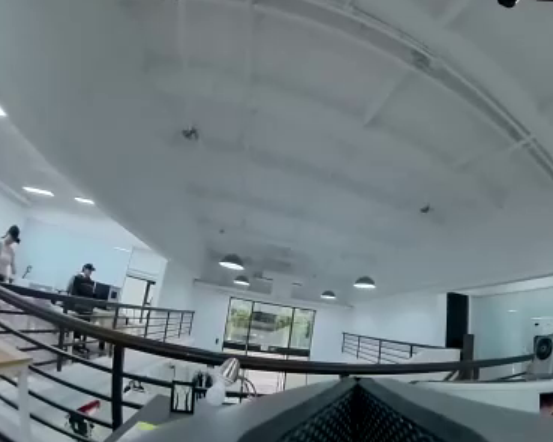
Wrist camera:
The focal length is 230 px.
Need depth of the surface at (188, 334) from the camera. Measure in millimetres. About 6635 millimetres from the camera.
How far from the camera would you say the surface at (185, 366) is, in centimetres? About 618.2 centimetres from the camera.
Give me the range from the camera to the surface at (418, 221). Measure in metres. I'd estimate 4.032 metres.
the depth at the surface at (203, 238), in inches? Roughly 278.3 inches.
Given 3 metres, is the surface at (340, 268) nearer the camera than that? no
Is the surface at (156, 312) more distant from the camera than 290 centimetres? yes
